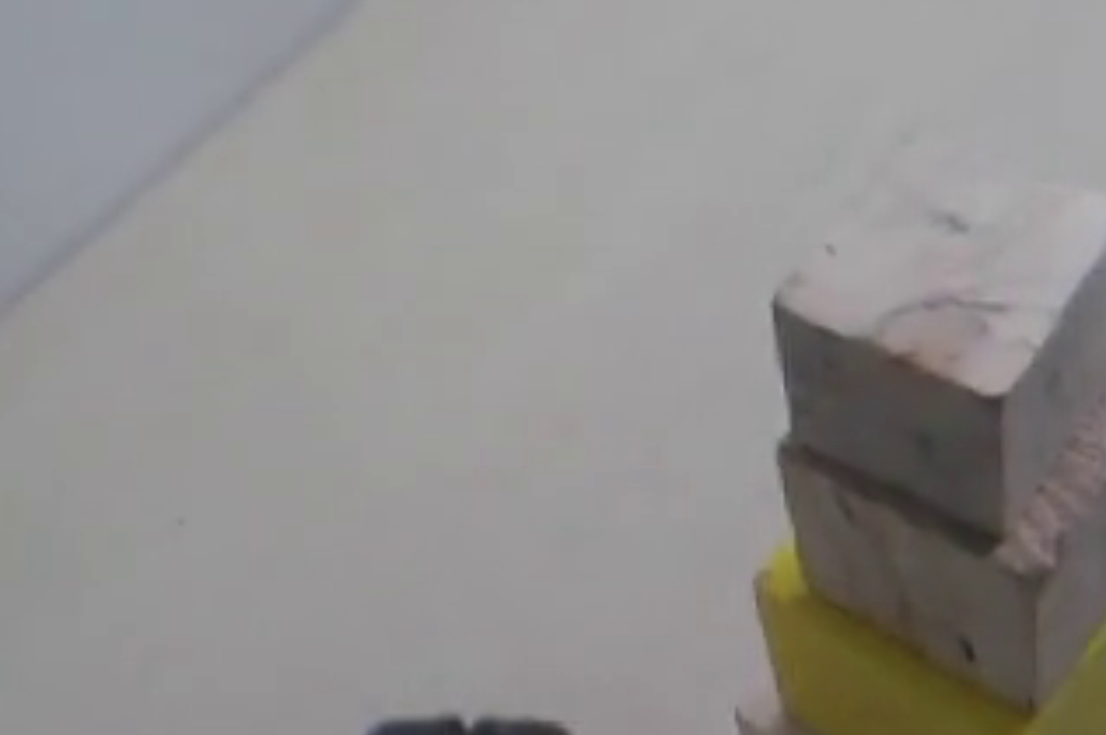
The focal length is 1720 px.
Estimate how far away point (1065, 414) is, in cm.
26.9
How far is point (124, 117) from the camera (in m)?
0.618
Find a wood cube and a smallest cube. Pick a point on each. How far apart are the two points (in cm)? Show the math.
Wood cube: at (1006, 617), depth ≈ 28.3 cm
Smallest cube: at (950, 330), depth ≈ 25.1 cm
Offset in the image plane ≈ 4.9 cm
Depth offset = 28.3 − 25.1 = 3.2 cm
Total distance = √(offset in the image plane² + depth offset²) = √(4.9² + 3.2²) = 5.9 cm
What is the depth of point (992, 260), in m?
0.256
